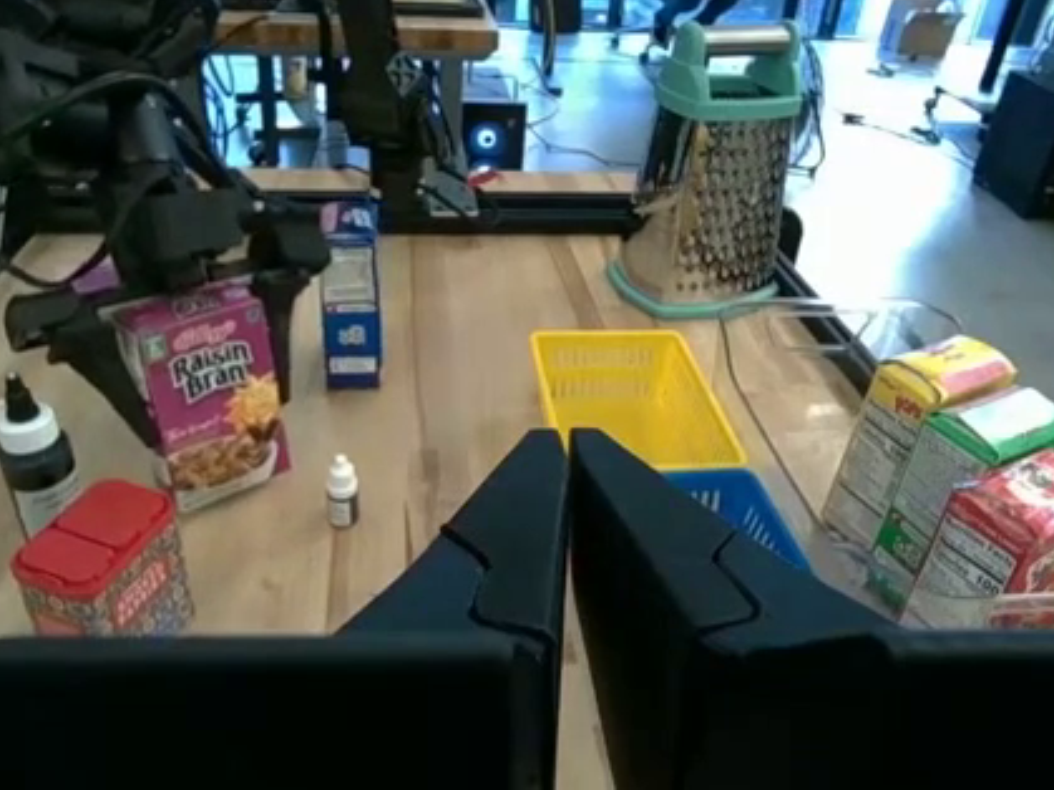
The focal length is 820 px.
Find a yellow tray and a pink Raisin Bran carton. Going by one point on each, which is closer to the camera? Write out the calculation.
Yellow tray: at (622, 378), depth ≈ 60.4 cm
Pink Raisin Bran carton: at (192, 335), depth ≈ 45.3 cm
Comparison: 45.3 < 60.4
Answer: pink Raisin Bran carton
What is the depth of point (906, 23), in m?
4.537
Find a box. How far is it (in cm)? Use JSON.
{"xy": [1025, 537], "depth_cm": 34.2}
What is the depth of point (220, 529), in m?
0.485
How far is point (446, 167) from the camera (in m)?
0.848
